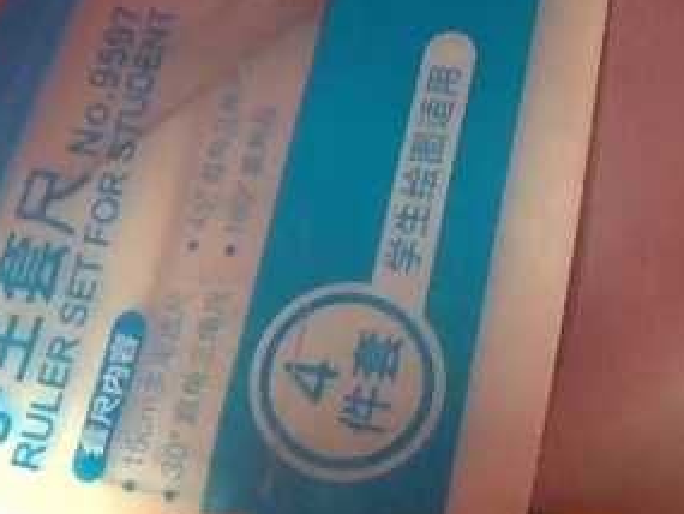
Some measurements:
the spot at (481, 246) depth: 100 millimeters.
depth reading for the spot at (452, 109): 104 millimeters.
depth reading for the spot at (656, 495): 96 millimeters.
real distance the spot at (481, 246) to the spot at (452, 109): 16 millimeters.
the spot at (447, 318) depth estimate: 99 millimeters.
